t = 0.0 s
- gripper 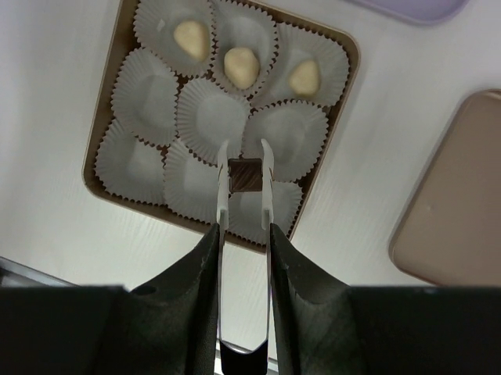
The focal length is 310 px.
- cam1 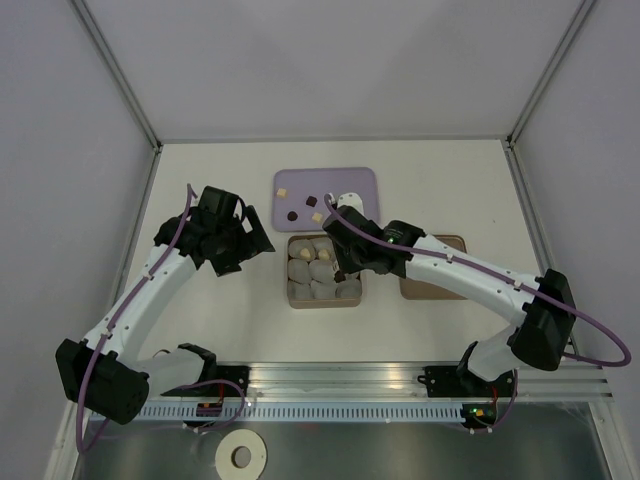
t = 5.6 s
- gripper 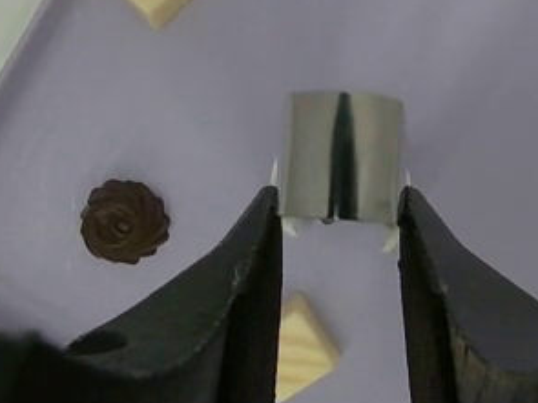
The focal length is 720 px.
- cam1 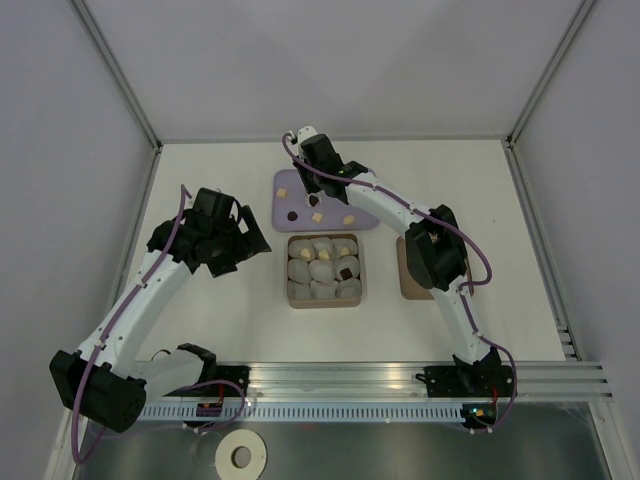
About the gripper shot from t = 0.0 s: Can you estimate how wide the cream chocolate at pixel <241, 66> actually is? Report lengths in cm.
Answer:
3 centimeters
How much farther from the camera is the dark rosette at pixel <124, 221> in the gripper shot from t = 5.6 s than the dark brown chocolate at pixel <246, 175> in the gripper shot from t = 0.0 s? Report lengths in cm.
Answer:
7 centimeters
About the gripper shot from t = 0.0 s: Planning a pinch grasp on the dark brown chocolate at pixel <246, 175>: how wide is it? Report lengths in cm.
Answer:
2 centimeters
